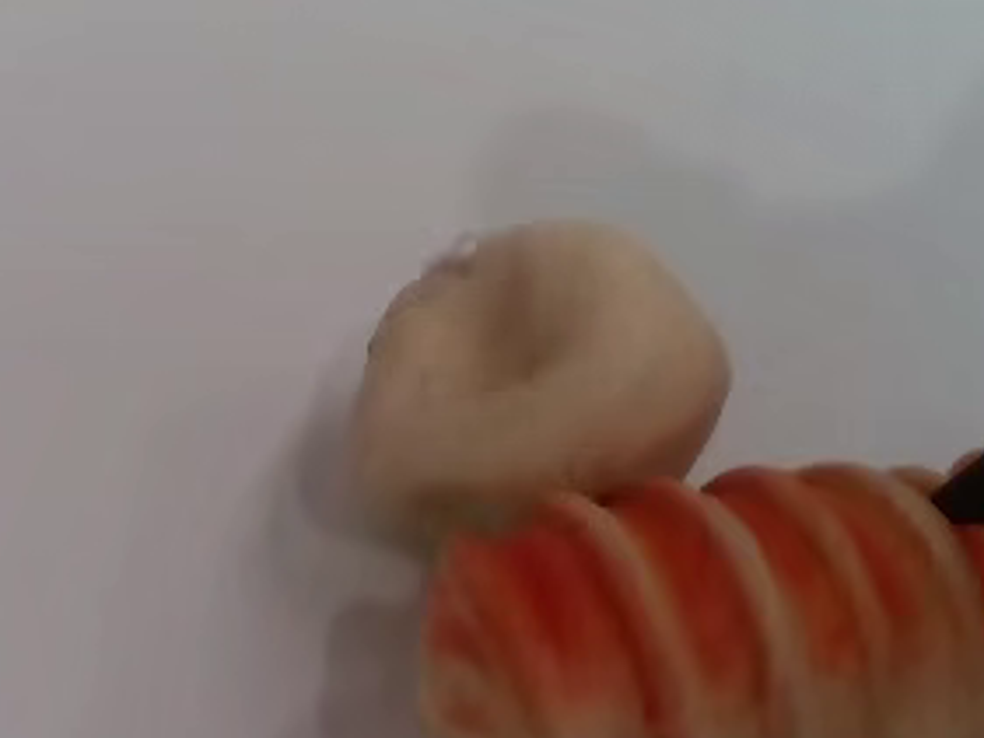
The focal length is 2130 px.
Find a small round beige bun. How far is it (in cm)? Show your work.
Position in the image: (548, 358)
Edge pixels: (355, 417), (706, 321)
Apparent size = √((706 − 355)² + (417 − 321)²) = 364 px
Real size ≈ 5.8 cm
Distance from the camera = focal length × real size ÷ apparent size = 2130 × 5.8 ÷ 364 = 33.9 cm
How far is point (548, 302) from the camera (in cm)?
33.7
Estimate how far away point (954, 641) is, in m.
0.294
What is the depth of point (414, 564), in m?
0.361
